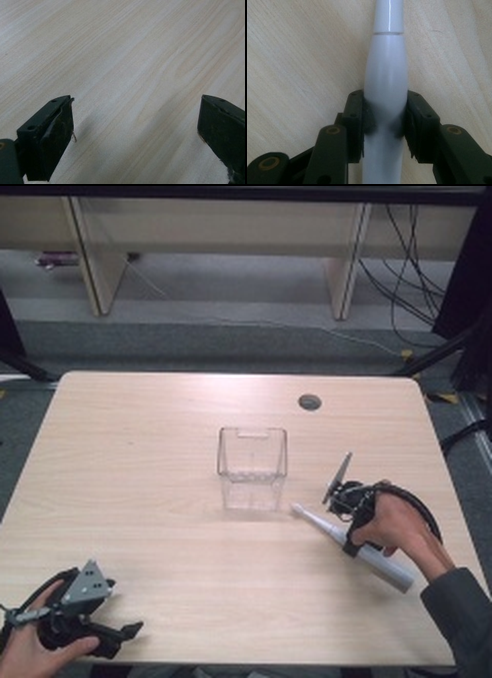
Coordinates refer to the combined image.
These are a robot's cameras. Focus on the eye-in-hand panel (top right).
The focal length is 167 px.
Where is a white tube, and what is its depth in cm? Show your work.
Position in the image: (386, 80)
Opposite edges: (364, 91), (407, 92)
Apparent size = sqrt((407 - 364)^2 + (92 - 91)^2) = 43 px
True size ≈ 2.2 cm
Distance from the camera = focal length * true size / apparent size = 167 * 2.2 / 43 = 8.5 cm
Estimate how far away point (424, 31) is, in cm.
10.2
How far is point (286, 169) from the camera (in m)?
0.06
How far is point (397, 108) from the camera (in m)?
0.09
